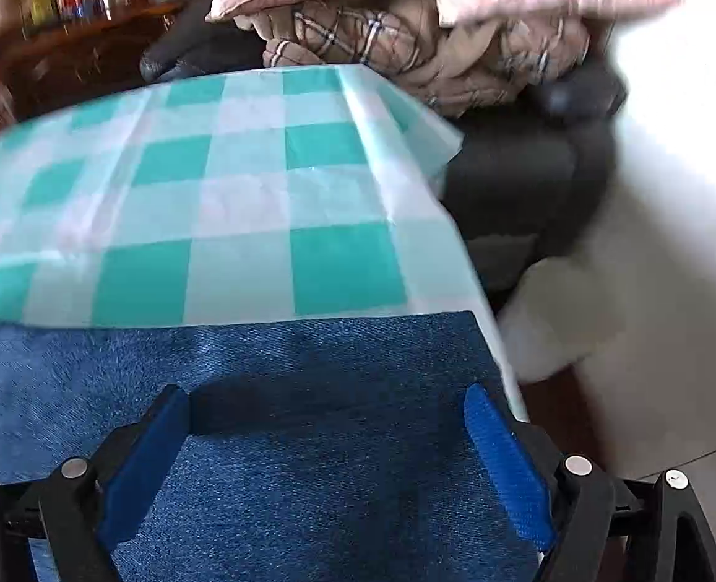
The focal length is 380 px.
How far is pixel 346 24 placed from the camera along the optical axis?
46.5 centimetres

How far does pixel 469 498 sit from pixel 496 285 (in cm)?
80.8

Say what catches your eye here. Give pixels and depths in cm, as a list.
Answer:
- pants (20, 403): 9.8 cm

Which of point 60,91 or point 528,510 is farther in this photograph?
point 60,91

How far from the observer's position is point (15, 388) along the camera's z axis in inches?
3.96

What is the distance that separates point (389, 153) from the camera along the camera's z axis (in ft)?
0.849

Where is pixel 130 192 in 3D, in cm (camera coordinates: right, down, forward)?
(-15.6, -6.8, 22.3)

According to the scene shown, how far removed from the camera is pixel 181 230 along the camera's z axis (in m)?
0.207

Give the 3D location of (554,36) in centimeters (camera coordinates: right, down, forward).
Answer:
(34.0, -42.1, 47.4)

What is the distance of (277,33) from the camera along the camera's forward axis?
43.3 cm

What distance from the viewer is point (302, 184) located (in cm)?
23.5

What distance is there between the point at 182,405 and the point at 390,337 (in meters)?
0.064

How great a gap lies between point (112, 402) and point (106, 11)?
3.749ft

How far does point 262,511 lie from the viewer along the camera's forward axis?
0.091 metres

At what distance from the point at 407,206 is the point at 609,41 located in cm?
78.4

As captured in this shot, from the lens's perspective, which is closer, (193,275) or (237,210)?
(193,275)

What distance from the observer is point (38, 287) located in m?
0.175

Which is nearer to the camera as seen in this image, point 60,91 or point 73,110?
point 73,110
